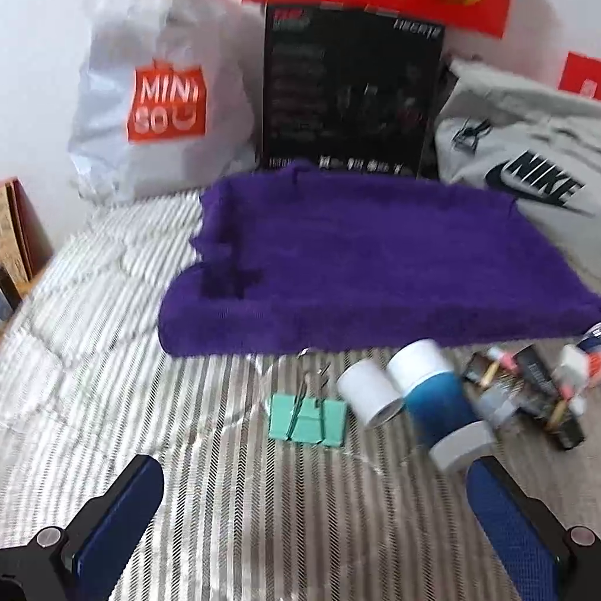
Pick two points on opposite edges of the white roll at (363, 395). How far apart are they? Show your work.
True size ≈ 2.8 cm
Edges: (350, 406), (389, 378)
Size in the image = sqrt((389 - 350)^2 + (406 - 378)^2) = 48 px
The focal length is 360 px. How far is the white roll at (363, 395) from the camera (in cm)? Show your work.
Distance from the camera = focal length * true size / size in the image = 360 * 2.8 / 48 = 21.0 cm
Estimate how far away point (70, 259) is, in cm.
30.7
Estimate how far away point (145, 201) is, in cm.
37.6
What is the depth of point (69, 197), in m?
0.502
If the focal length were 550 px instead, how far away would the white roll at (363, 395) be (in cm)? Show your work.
Distance from the camera = focal length * true size / size in the image = 550 * 2.8 / 48 = 32.1 cm
